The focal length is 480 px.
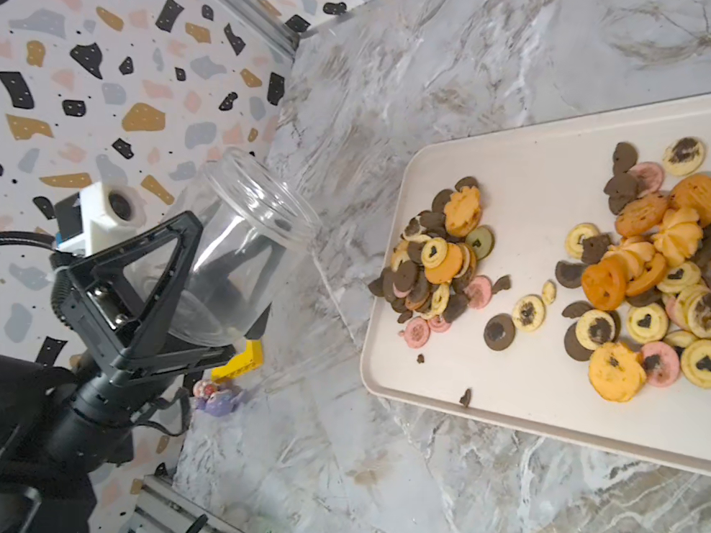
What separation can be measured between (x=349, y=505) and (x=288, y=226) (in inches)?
11.95

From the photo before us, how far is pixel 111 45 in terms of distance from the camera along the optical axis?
77.8 centimetres

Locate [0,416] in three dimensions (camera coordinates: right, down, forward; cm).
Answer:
(-20.8, 8.6, 33.3)

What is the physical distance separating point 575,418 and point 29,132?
29.07 inches

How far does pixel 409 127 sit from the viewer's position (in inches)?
24.02

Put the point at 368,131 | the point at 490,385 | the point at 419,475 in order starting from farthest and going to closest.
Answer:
the point at 368,131, the point at 419,475, the point at 490,385

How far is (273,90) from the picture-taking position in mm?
944

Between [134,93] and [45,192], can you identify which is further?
[134,93]

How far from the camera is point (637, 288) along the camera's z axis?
0.322 meters

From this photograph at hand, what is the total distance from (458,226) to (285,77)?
0.611 metres

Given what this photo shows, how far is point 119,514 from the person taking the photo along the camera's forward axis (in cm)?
77.2

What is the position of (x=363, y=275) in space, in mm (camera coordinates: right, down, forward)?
(15, 11, 585)

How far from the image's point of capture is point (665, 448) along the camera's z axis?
30.0 centimetres

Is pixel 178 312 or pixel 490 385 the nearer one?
pixel 178 312

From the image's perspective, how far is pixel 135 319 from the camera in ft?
0.999

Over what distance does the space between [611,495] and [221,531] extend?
1.570 ft

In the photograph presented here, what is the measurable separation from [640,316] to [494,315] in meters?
0.135

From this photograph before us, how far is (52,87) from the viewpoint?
2.411 ft

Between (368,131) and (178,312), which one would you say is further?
(368,131)

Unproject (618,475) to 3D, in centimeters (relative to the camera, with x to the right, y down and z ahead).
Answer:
(19.2, 14.3, 31.8)

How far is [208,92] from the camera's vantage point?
2.841ft

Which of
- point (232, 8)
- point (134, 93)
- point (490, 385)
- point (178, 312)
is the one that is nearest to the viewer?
point (178, 312)

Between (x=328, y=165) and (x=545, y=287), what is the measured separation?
15.56 inches
